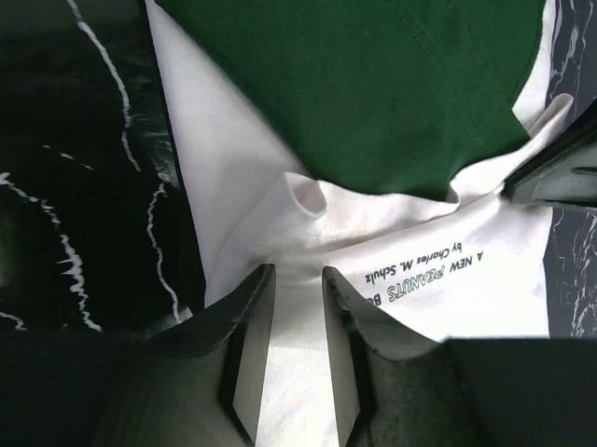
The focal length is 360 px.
Query: Distance of the point at column 285, row 186 from the lens?
Result: 13.3cm
Query: What's the camera's distance to the point at column 147, row 260?
Result: 13.0cm
Query: Given the point at column 152, row 143 and the point at column 222, row 304, return the one farther from the camera.
Result: the point at column 152, row 143
Query: Camera distance of the point at column 456, row 197?
Result: 19.2cm
Query: Distance of the point at column 421, row 83 from the lens?
Result: 16.9cm
Query: Depth estimate for the point at column 380, row 328, please.
Result: 8.3cm
Query: What distance is there between the point at column 222, row 304 and the point at column 421, row 83?
Result: 13.7cm
Query: how far apart the point at column 285, row 186 and the point at column 152, row 143
Result: 4.8cm
